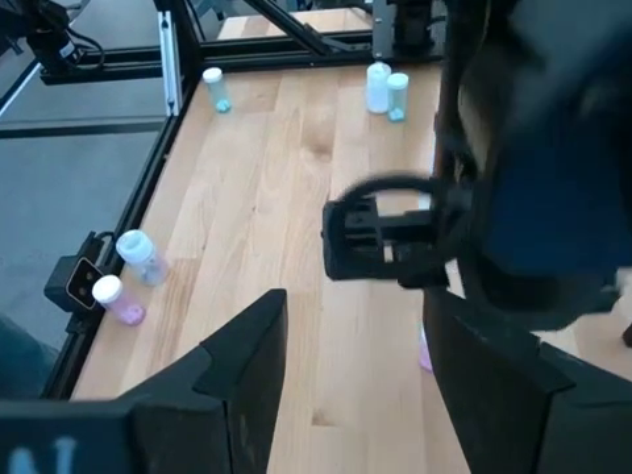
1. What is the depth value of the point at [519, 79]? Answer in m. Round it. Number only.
0.11
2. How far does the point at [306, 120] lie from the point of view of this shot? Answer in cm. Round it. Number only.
61
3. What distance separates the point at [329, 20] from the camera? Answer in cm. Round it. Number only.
77
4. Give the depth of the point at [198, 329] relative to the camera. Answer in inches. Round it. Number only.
17
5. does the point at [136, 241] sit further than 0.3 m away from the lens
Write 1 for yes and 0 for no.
1
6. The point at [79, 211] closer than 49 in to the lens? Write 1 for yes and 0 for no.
0
